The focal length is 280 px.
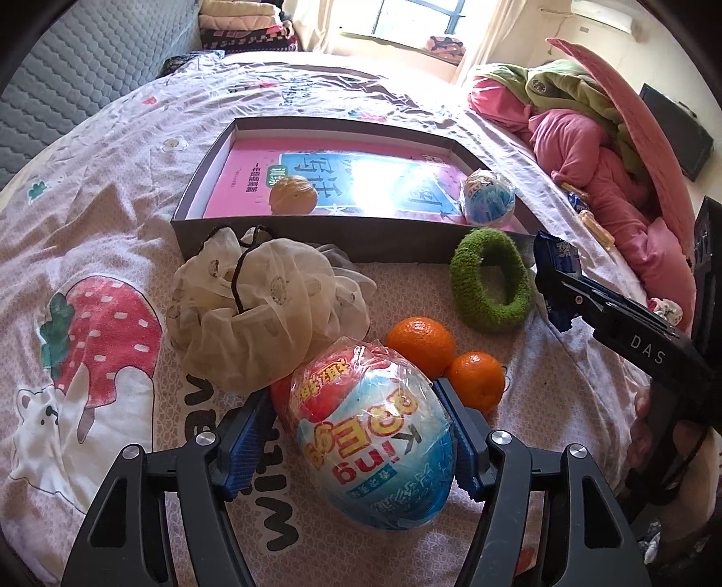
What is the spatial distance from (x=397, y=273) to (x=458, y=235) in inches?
2.04

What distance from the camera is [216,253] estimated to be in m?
0.107

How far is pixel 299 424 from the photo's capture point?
3.08 inches

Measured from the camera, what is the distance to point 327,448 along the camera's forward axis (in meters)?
0.070

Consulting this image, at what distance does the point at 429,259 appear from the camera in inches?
7.66

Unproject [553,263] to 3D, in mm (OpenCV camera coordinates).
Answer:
(128, -30, 147)

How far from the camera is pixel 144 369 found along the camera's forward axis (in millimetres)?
109

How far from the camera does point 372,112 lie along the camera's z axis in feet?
1.358

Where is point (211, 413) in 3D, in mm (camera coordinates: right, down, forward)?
(-69, 49, 112)

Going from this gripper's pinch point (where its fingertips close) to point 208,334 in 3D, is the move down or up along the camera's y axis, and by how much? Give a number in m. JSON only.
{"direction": "up", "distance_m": 0.025}

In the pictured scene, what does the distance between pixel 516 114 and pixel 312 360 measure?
1038 millimetres

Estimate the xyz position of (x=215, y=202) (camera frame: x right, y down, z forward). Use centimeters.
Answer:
(-11.4, -8.7, 19.2)

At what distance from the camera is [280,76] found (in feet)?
1.605

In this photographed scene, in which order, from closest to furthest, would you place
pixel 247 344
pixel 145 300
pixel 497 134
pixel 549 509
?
1. pixel 549 509
2. pixel 247 344
3. pixel 145 300
4. pixel 497 134

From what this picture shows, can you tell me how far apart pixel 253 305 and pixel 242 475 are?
0.061 m

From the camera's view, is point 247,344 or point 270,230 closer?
point 247,344

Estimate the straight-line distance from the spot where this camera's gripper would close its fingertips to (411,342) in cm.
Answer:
3.3

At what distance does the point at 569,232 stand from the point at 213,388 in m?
0.461

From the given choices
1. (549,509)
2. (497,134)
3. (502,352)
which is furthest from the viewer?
(497,134)

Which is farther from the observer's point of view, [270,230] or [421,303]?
[421,303]

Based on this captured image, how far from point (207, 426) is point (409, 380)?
0.312 ft

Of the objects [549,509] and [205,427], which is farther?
[205,427]

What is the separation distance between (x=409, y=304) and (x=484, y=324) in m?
0.050

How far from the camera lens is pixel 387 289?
17.5cm

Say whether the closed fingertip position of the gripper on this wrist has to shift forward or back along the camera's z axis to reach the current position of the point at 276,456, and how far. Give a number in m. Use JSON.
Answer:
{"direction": "back", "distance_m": 0.022}

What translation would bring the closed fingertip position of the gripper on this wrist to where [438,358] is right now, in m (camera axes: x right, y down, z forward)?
(0.040, -0.011, 0.002)

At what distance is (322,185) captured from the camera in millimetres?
228
